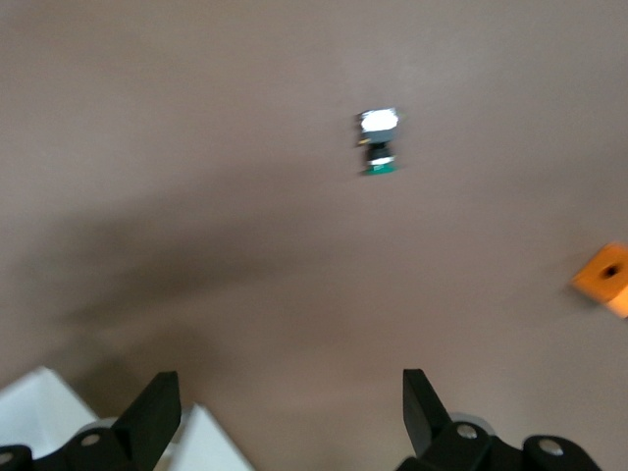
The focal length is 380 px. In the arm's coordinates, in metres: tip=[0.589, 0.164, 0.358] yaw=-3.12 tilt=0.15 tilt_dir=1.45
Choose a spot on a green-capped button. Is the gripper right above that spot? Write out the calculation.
Green-capped button: at (378, 142)
Going straight down, the gripper lands at: (311, 210)
Error right in the picture ≈ 0.084 m
Error up in the picture ≈ 0.089 m
Picture right, in the arm's axes = (cos(yaw), sin(yaw)) = (cos(-3.12), sin(-3.12)) = (-1.000, -0.022)
Picture up, in the arm's axes = (-sin(yaw), cos(yaw)) = (0.022, -1.000)
Move = error right × picture right + error up × picture up = 0.084 × (-1.000, -0.022) + 0.089 × (0.022, -1.000) = (-0.082, -0.091) m
Target = tip + move = (0.589, 0.164) + (-0.082, -0.091) = (0.507, 0.073) m
Length of the move = √((-0.082)² + (-0.091)²) = 0.122 m
Lined up (within 0.02 m)? 0.122 ≥ 0.02, so no
